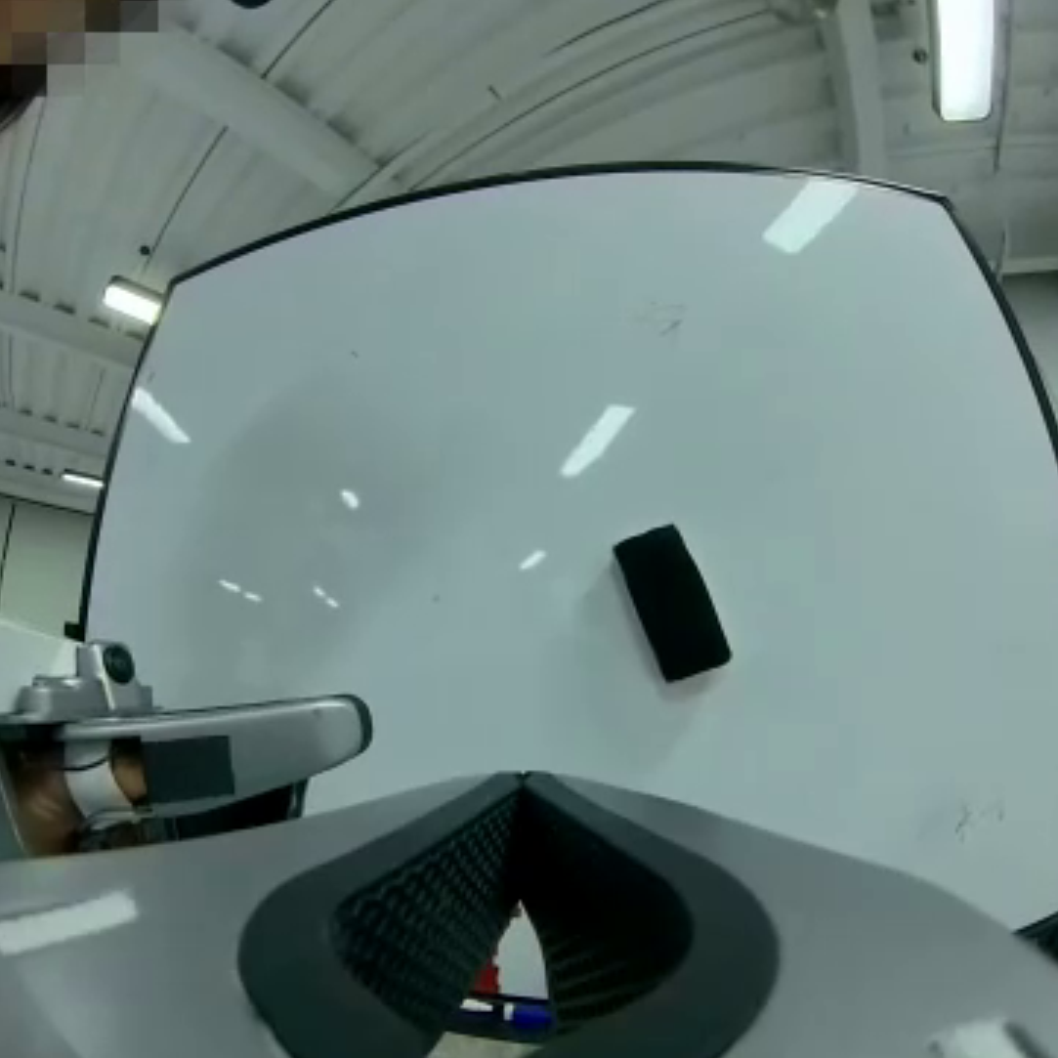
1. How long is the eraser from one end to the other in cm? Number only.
10.9
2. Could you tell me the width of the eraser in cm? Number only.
5.4
